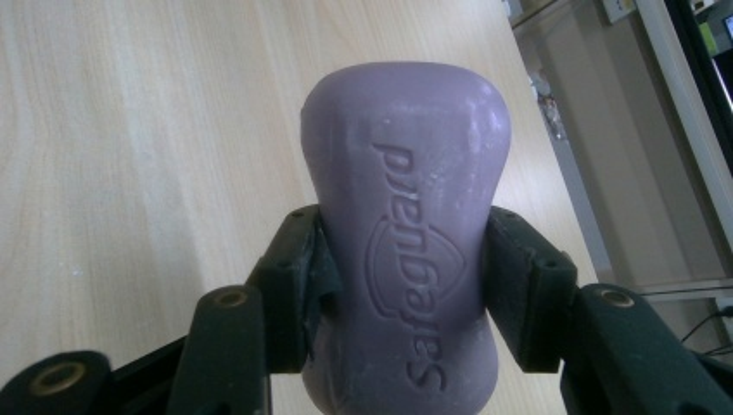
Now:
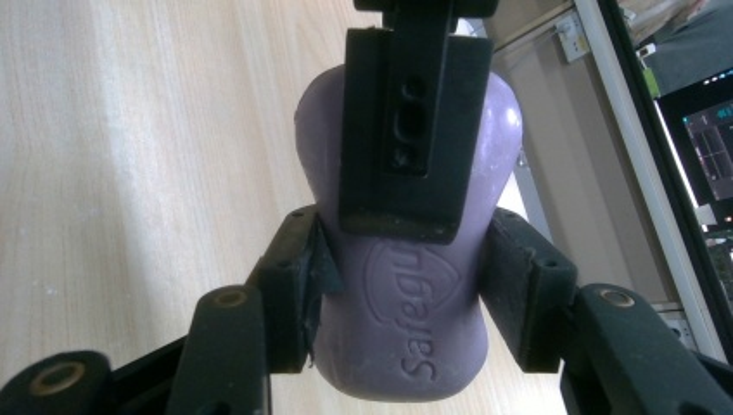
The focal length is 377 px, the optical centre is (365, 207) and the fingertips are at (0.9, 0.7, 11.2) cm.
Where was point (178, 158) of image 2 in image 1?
[197, 136]
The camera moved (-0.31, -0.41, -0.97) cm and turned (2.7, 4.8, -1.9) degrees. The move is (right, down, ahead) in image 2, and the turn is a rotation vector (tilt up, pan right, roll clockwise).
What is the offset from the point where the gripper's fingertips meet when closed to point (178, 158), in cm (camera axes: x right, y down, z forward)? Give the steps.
Match in image 1: (197, 136)
Lens distortion: small
With the camera's turn undone = (197, 136) rotated by (-2.7, -4.8, 1.9) degrees = (161, 145)
Shift in x = 161 - 178 = -17 px
Pixels from centre = 161 - 365 = -204 px
Depth = (focal length * move right - pixels from centre * move ahead) / shift = (377 * (-0.31) - (-204) * (-0.97)) / (-17) = (-116.87 - 197.88) / (-17) = -314.75 / (-17) = 18.5 cm
Right of the camera = (x - centre x) * depth / focal length = (178 - 365) * 18.5 / 377 = -9.2 cm
Down from the camera = (y - centre y) * depth / focal length = (158 - 207) * 18.5 / 377 = -2.4 cm
Offset = (right, down, depth) - fingertips = (-9.2, -2.4, 18.5) - (0.9, 0.7, 11.2) = (-10.1, -3.1, 7.3) cm
Between the fingers? no
